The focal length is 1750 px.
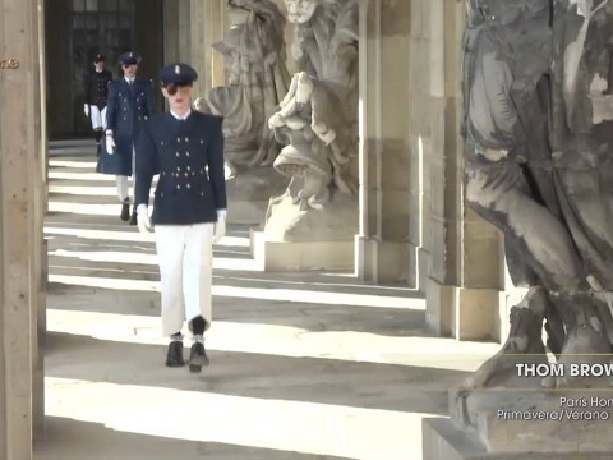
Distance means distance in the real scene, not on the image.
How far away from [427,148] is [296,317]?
1562mm

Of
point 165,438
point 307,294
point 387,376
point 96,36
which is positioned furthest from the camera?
point 96,36

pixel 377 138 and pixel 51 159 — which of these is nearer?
pixel 377 138

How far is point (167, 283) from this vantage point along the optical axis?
985 cm

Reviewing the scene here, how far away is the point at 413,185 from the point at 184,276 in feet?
12.6

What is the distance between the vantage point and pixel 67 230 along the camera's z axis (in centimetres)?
1835

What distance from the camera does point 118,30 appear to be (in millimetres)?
38028

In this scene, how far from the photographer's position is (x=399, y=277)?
13.7 meters

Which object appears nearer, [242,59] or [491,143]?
[491,143]

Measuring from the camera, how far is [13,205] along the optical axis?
5.92 metres

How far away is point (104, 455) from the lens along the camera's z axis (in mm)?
7910

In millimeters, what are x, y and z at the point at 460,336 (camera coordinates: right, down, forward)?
(955, 662, 10876)

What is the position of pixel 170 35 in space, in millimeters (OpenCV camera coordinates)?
(-2811, -4026, 36164)

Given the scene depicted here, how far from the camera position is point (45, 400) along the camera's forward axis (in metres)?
9.08

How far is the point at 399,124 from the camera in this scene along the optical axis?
13616 mm

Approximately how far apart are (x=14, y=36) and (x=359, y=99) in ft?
26.9

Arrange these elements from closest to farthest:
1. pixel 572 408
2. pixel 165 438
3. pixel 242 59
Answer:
pixel 572 408
pixel 165 438
pixel 242 59

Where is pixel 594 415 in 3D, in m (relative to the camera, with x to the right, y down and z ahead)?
(1.06, 0.69, 6.47)

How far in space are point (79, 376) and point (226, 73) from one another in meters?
11.7

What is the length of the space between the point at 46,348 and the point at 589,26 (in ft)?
17.2

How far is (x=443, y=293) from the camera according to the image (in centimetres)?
1102

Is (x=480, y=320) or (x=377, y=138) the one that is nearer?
(x=480, y=320)

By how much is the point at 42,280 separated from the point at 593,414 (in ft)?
19.7
